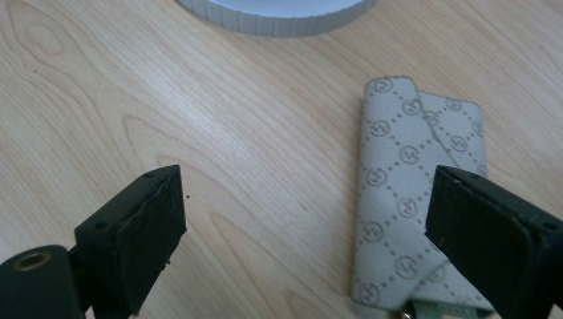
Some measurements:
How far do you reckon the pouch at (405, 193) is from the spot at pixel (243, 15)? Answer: Roughly 12.3 centimeters.
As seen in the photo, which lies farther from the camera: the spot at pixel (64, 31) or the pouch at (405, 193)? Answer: The farther one is the spot at pixel (64, 31).
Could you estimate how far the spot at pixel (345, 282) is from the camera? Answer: 13.2 centimeters, roughly.
